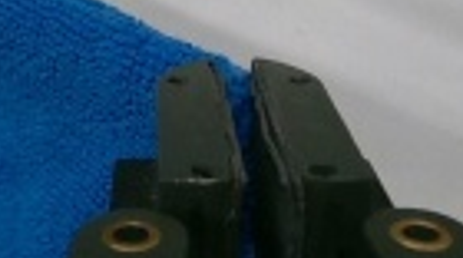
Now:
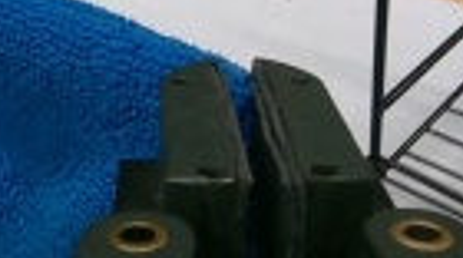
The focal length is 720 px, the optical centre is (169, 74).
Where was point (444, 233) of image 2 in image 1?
on the gripper
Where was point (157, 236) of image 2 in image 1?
on the gripper
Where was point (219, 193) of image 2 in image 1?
on the gripper
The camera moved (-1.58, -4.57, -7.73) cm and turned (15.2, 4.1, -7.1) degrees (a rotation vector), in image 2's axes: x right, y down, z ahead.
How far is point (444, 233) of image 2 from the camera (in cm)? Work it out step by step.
Same point in image 1: it moves with the camera, so can't triangulate
Depth ≈ 7.1 cm
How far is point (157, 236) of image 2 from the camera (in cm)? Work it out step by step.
Same point in image 1: it moves with the camera, so can't triangulate
Depth ≈ 7.1 cm
